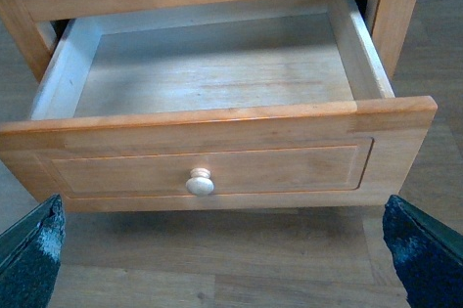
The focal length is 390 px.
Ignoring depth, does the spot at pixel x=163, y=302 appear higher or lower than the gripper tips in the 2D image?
lower
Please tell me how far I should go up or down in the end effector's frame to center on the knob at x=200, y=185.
down by 15.0 cm
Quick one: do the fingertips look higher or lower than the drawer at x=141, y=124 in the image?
lower
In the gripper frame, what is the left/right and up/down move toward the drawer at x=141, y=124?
left by 4.3 cm, down by 9.0 cm
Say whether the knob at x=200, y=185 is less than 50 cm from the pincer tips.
yes
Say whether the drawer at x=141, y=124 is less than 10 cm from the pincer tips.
no
